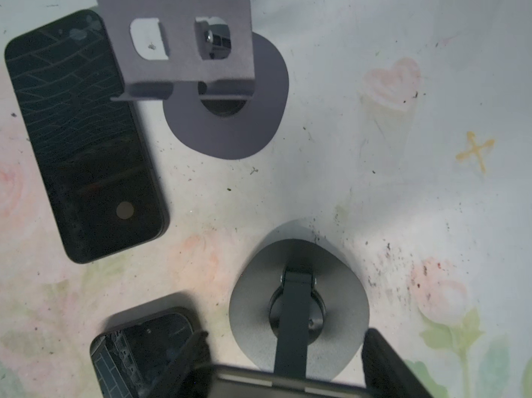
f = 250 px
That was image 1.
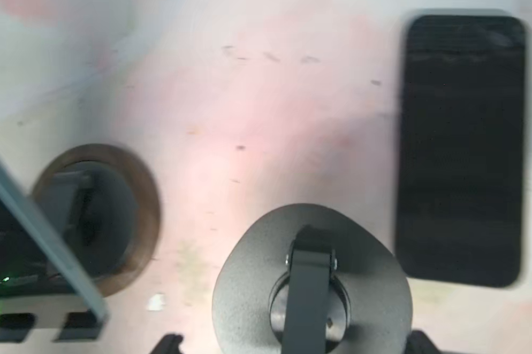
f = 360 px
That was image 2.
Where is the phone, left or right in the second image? Right
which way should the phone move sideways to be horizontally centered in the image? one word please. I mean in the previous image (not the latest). Right
